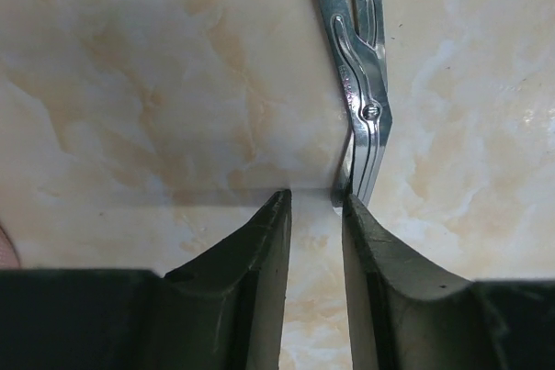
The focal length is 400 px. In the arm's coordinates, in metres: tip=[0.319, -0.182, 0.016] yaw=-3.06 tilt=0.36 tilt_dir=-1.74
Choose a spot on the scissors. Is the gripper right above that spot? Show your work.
Scissors: at (362, 97)
Going straight down, the gripper lands at: (312, 198)
Error right in the image ≈ 0.016 m
Error up in the image ≈ 0.041 m
Image right, in the arm's axes = (cos(yaw), sin(yaw)) = (cos(-3.06), sin(-3.06)) = (-0.997, -0.082)
Image up, in the arm's axes = (-sin(yaw), cos(yaw)) = (0.082, -0.997)
Move = error right × image right + error up × image up = 0.016 × (-0.997, -0.082) + 0.041 × (0.082, -0.997) = (-0.013, -0.042) m
Goal = tip + move = (0.319, -0.182) + (-0.013, -0.042) = (0.306, -0.224) m
Length of the move = √((-0.013)² + (-0.042)²) = 0.044 m
Lined up (within 0.02 m)? 0.044 ≥ 0.02, so no
